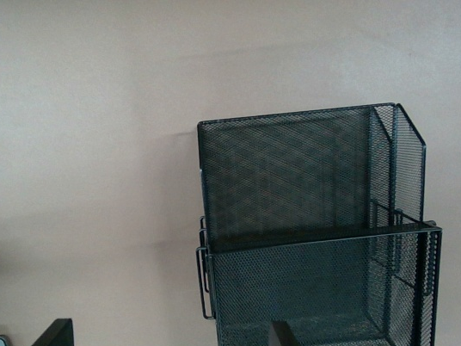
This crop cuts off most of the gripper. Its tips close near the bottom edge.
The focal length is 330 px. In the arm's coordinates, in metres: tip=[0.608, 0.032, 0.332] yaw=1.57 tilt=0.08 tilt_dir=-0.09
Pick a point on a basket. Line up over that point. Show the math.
Basket: at (317, 240)
Where the gripper would land: (188, 204)
Offset right in the image ≈ 0.136 m
Offset up in the image ≈ -0.010 m
Image right, in the arm's axes = (cos(yaw), sin(yaw)) = (cos(1.57), sin(1.57)) = (0.001, 1.000)
Image up, in the arm's axes = (-sin(yaw), cos(yaw)) = (-1.000, 0.001)
Move = offset right × image right + offset up × image up = 0.136 × (0.001, 1.000) + (-0.010) × (-1.000, 0.001) = (0.010, 0.136) m
New position = tip + move = (0.608, 0.032) + (0.010, 0.136) = (0.618, 0.168) m
Distance to move = √(0.010² + 0.136²) = 0.136 m
Lined up already (within 0.02 m)? 0.136 ≥ 0.02, so no
